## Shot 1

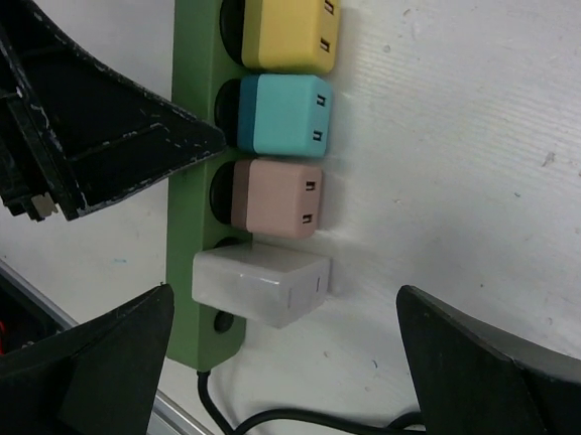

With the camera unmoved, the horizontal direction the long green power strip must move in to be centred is right.
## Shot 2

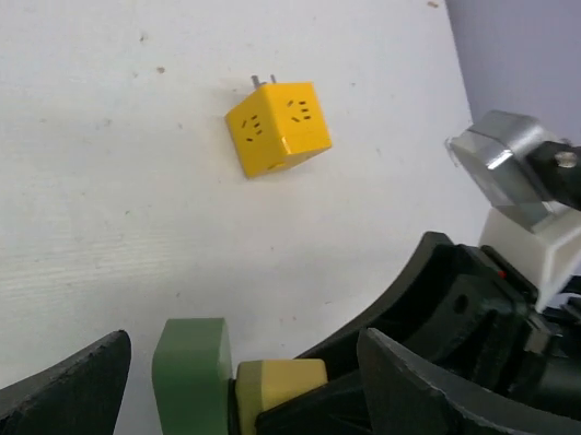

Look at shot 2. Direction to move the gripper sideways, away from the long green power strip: right.
